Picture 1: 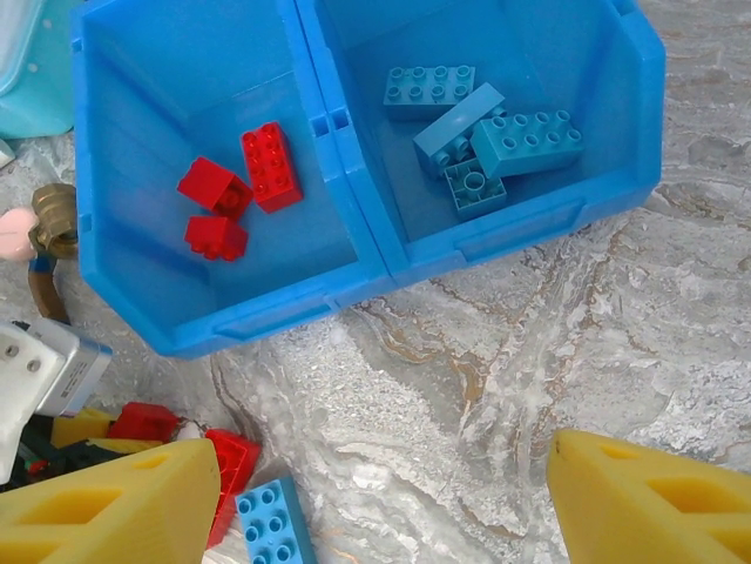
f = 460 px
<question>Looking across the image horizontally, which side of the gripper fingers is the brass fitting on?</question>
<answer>left</answer>
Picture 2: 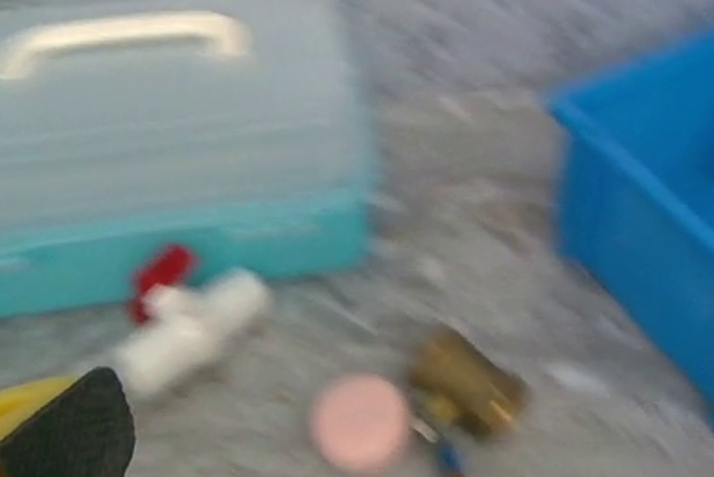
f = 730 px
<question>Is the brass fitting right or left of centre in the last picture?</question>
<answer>right</answer>
